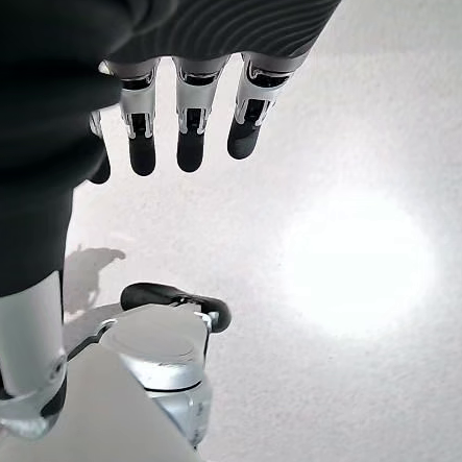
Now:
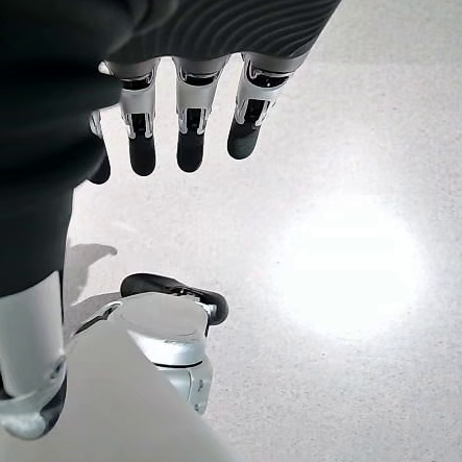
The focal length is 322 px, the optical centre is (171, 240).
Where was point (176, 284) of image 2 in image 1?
[176, 292]
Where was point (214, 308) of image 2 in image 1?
[216, 315]
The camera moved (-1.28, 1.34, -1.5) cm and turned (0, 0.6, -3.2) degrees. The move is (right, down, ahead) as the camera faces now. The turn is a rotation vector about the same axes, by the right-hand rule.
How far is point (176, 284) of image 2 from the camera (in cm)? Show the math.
In image 1: (176, 292)
Lens distortion: small
Corrected for the turn = (176, 292) rotated by (0, -0.6, 3.2) degrees = (170, 292)
Disparity in y = 292 - 284 = 8 px, too small to triangulate
Depth: about 60.9 cm
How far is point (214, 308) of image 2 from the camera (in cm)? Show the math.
In image 1: (216, 315)
Lens distortion: small
Corrected for the turn = (216, 315) rotated by (0, -0.6, 3.2) degrees = (208, 317)
Disparity in y = 317 - 308 = 9 px, too small to triangulate
Depth: about 58.4 cm
